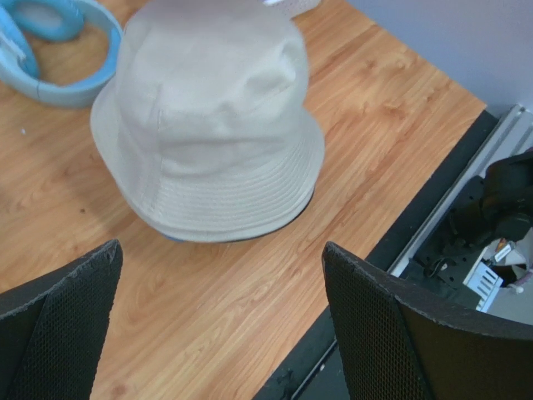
the hat horizontal side vs hand: Left.
axial distance tip to the hat: 152 mm.
